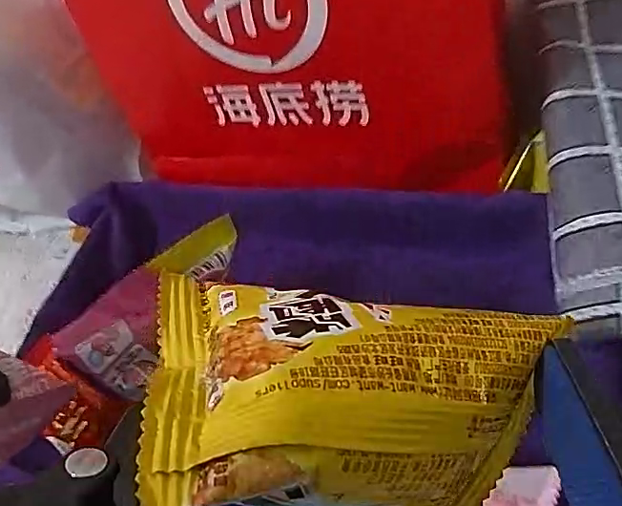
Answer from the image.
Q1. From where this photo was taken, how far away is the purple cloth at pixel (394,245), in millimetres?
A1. I'd say 324 mm.

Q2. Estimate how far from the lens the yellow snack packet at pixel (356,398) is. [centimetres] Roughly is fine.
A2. 10 cm.

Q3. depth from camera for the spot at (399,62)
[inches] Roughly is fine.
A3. Depth: 10 in.

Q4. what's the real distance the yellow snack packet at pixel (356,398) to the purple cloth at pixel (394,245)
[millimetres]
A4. approx 230 mm

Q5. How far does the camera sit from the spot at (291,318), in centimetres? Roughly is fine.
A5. Its depth is about 11 cm.

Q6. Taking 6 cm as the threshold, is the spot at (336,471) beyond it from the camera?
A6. Yes

